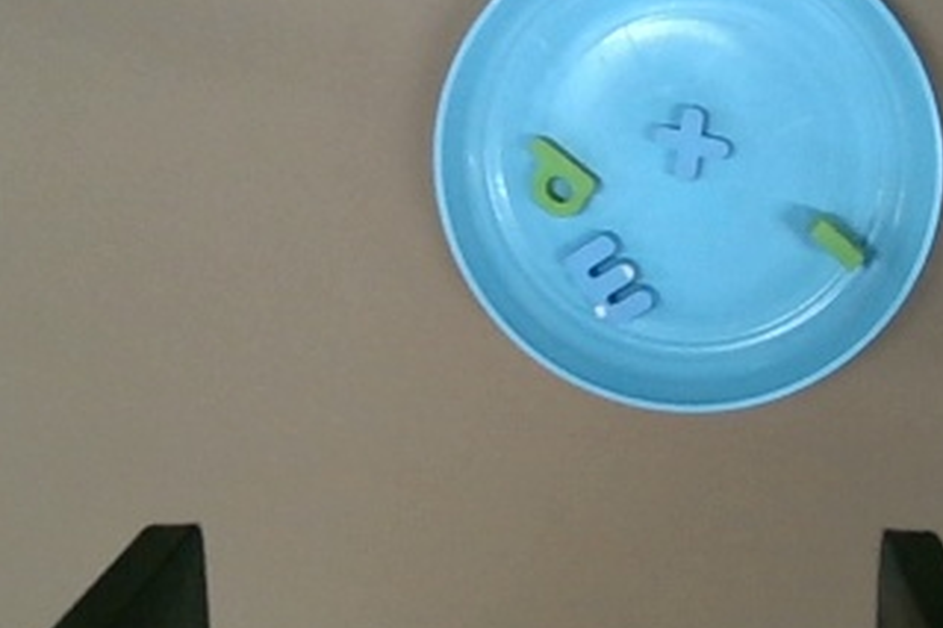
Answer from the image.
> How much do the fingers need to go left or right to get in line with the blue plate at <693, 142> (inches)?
right by 1.7
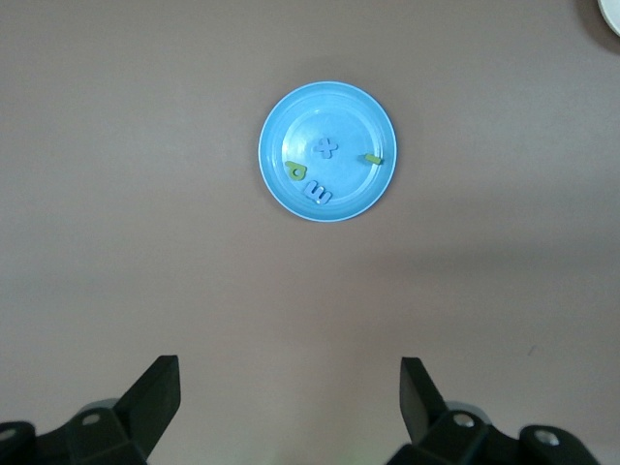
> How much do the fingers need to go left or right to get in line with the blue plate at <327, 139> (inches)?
right by 1.2
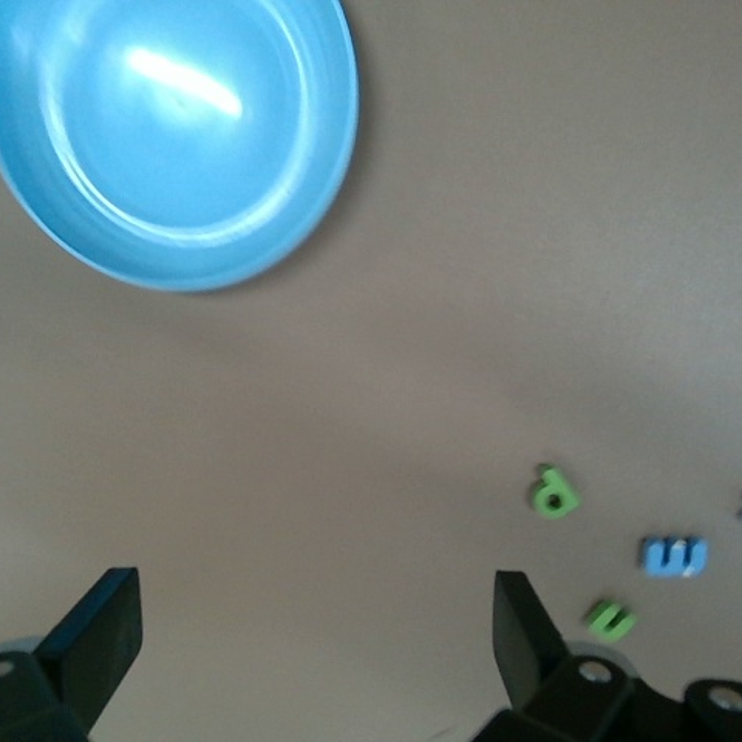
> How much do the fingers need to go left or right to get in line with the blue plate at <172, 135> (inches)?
left by 3.6
